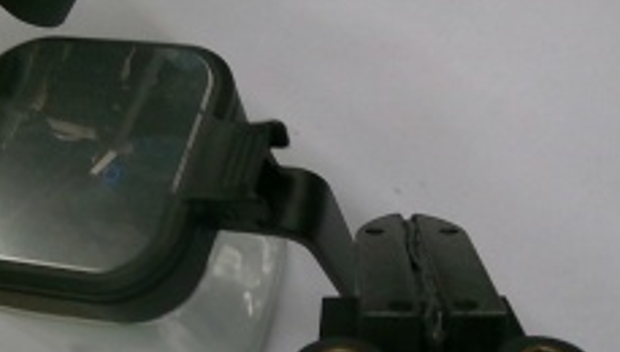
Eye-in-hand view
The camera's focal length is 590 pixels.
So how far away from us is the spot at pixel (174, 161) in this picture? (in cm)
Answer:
14.3
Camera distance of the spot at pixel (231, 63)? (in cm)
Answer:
28.3
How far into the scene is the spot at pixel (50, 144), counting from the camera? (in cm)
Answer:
15.2
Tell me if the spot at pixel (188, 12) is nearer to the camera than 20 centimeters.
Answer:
No
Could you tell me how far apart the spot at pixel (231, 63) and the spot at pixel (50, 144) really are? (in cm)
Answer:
14.1
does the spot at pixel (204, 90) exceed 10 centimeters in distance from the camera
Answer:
Yes
